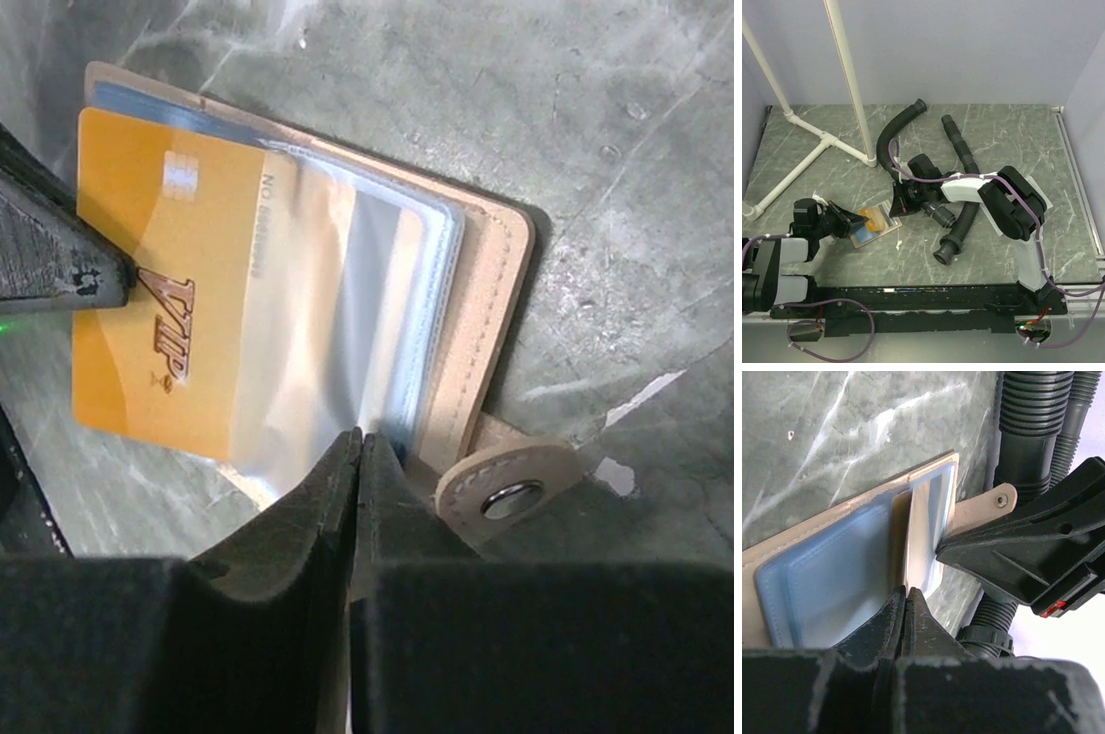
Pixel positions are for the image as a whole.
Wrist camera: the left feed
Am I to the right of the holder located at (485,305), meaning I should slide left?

No.

